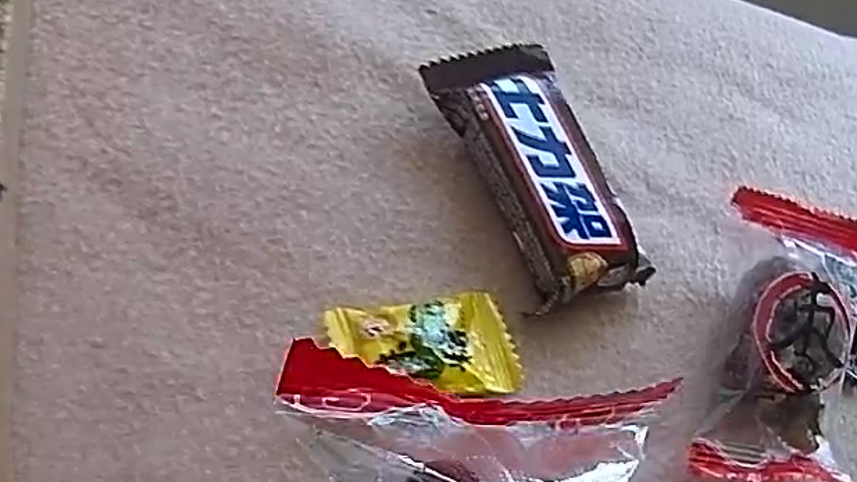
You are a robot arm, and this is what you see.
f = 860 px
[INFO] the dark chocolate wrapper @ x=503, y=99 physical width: 2.9 cm.
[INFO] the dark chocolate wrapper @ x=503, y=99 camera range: 21.5 cm.
